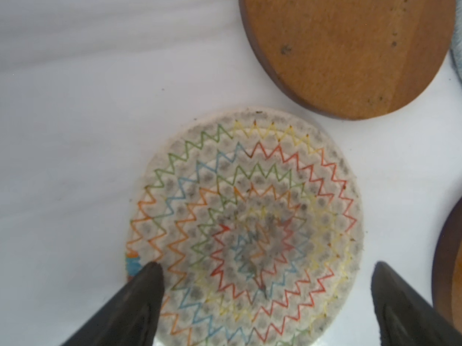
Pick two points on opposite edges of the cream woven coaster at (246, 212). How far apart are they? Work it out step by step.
Actual size ≈ 9.8 cm
Edges: (128, 236), (363, 236)
Size in pixels = 363 - 128 = 235 px
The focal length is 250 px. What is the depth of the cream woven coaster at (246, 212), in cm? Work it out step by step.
Distance from the camera = focal length * actual size / size in pixels = 250 * 9.8 / 235 = 10.4 cm
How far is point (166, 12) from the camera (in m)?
0.10
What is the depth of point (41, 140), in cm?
9.1
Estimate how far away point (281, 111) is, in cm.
10.7
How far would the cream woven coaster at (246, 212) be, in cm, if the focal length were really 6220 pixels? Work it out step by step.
Distance from the camera = focal length * actual size / size in pixels = 6220 * 9.8 / 235 = 259.4 cm
